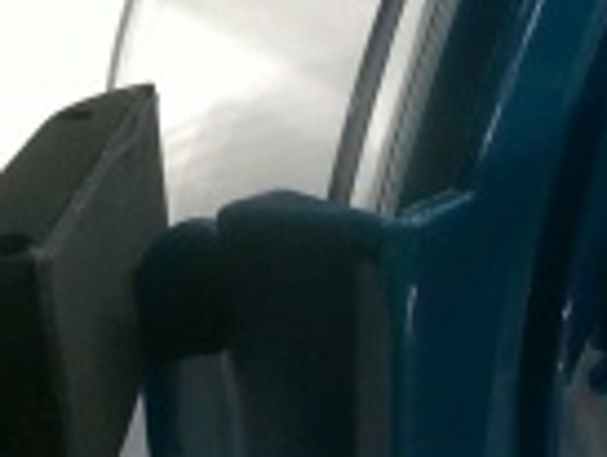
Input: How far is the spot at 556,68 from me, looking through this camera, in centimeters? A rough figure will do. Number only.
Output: 8
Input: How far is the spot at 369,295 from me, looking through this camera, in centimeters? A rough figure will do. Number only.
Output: 7
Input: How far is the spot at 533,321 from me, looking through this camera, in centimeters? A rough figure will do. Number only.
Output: 9
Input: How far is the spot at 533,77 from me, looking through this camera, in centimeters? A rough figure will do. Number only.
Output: 8
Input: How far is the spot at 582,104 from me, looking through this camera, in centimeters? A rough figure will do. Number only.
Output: 9
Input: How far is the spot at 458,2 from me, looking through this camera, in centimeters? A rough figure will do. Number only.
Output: 8
